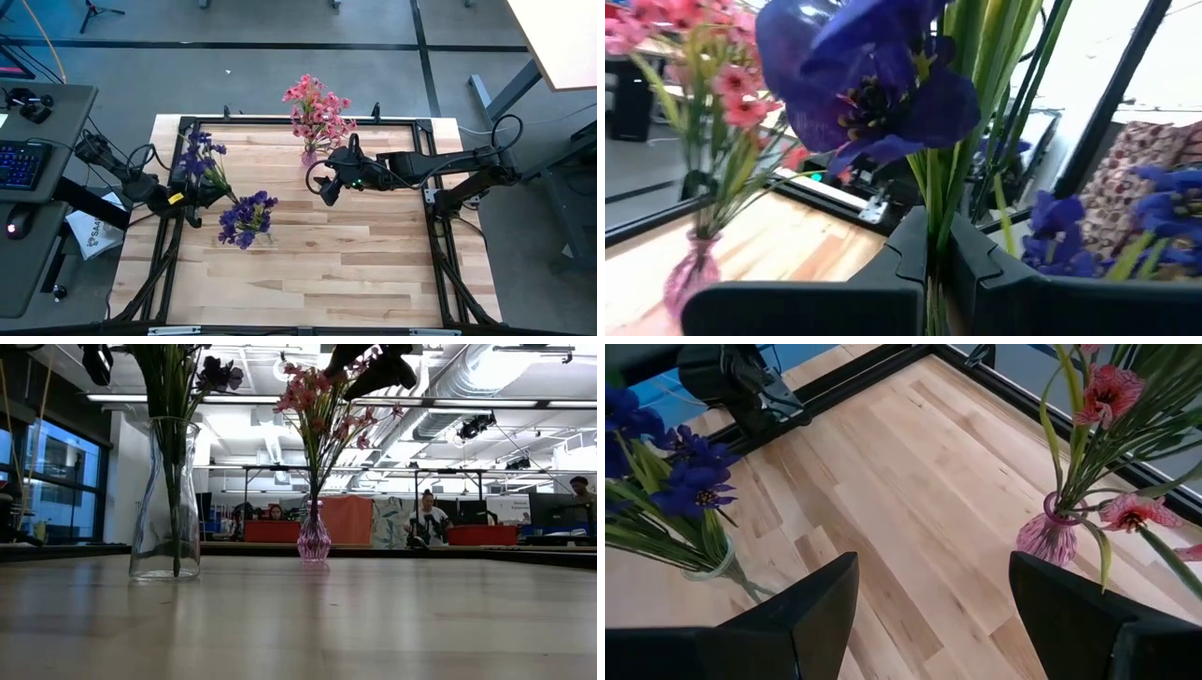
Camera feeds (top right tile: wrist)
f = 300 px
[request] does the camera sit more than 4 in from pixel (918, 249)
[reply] No
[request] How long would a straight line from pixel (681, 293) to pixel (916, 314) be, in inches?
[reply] 17.3 in or so.
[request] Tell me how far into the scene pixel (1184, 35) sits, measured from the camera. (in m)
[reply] It's about 3.152 m away.
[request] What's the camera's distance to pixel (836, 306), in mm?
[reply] The camera is 34 mm from pixel (836, 306).
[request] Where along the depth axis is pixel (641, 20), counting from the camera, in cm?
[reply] Roughly 26.0 cm from the viewpoint.
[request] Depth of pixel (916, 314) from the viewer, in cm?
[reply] Maybe 3.6 cm.
